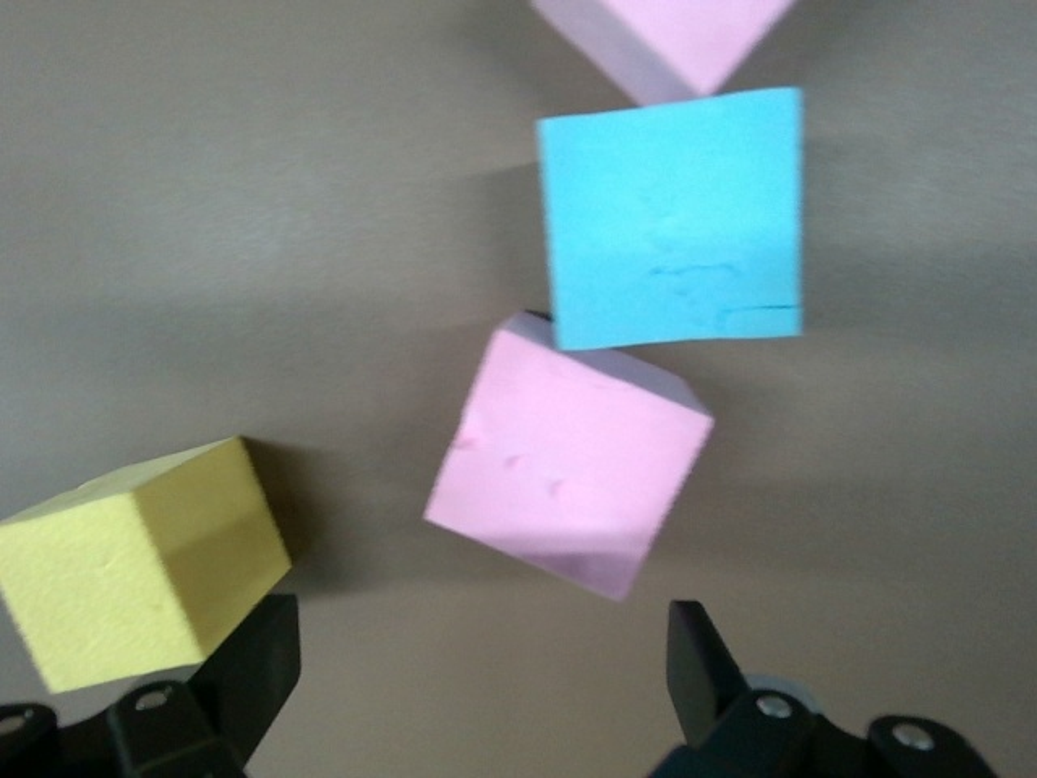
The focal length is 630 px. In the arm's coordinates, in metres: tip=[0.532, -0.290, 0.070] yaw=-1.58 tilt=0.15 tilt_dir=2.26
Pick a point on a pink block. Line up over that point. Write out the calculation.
Pink block: at (567, 480)
Where the gripper would land: (521, 519)
Error right in the picture ≈ 0.021 m
Error up in the picture ≈ 0.035 m
Picture right, in the arm's axes = (cos(yaw), sin(yaw)) = (cos(-1.58), sin(-1.58)) = (-0.009, -1.000)
Picture up, in the arm's axes = (-sin(yaw), cos(yaw)) = (1.000, -0.009)
Move = error right * picture right + error up * picture up = 0.021 * (-0.009, -1.000) + 0.035 * (1.000, -0.009) = (0.035, -0.021) m
Target = tip + move = (0.532, -0.290) + (0.035, -0.021) = (0.567, -0.311) m
Distance to move = sqrt(0.035^2 + (-0.021)^2) = 0.041 m
Lined up before moving (within 0.02 m)? 0.041 >= 0.02, so no
